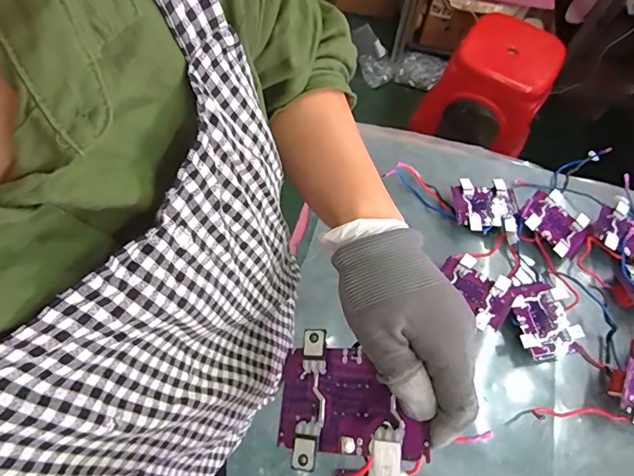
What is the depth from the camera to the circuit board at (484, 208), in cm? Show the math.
Opposite edges: (452, 205), (517, 205)
Physical size parallel to the image plane ≈ 9.5 cm
Size in the image = 517 - 452 = 65 px
Focal length ≈ 450 px
Depth = focal length × physical size / size in the image = 450 × 9.5 / 65 = 65.8 cm
